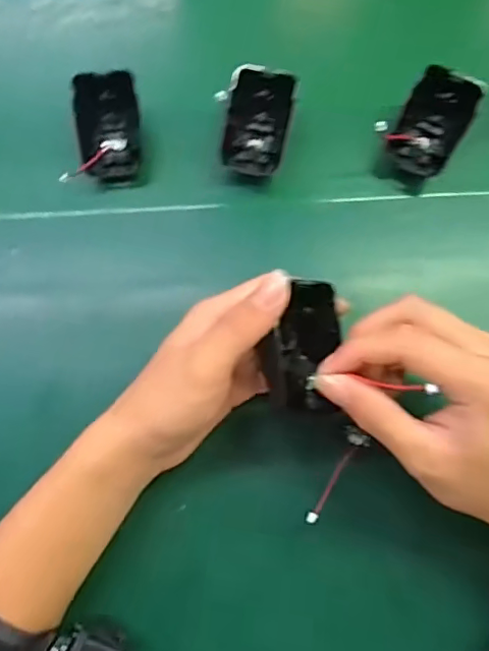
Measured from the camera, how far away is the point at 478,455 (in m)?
0.259

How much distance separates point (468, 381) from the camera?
254mm

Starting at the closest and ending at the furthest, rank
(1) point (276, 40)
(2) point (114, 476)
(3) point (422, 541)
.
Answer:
(2) point (114, 476), (3) point (422, 541), (1) point (276, 40)

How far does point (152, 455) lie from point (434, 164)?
0.261m

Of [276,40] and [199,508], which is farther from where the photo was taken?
[276,40]

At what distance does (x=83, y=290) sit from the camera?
1.252 feet

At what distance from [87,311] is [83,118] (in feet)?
0.432

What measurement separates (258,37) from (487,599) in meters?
0.660

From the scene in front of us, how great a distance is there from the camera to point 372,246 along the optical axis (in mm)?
393

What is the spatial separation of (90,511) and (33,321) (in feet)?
0.453

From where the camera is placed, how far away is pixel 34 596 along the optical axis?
11.74 inches

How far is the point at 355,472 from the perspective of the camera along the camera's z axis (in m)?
0.345

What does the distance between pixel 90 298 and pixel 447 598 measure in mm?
279

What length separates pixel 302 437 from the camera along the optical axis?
35.1 centimetres

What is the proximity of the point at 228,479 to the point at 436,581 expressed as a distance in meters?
0.129

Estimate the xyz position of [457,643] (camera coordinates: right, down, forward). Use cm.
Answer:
(11.8, 17.5, 33.2)

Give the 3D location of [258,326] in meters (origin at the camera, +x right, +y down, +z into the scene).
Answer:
(0.007, 0.000, 0.279)

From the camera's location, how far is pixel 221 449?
353mm

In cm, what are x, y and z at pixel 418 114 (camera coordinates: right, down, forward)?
(11.8, -14.4, 38.3)

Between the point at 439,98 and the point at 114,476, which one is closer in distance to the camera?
the point at 114,476

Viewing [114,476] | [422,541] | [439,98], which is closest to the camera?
[114,476]

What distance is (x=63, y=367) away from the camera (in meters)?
0.373

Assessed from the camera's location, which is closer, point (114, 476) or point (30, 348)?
point (114, 476)
